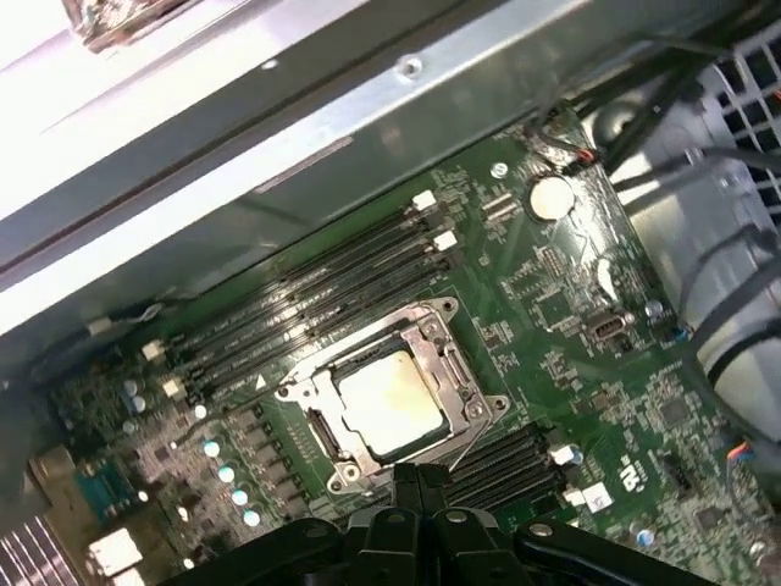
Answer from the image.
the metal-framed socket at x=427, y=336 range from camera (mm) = 238
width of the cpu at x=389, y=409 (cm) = 4.3
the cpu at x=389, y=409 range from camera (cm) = 24.0
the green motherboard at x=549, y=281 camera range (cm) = 23.9
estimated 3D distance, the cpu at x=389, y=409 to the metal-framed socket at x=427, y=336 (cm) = 4.1
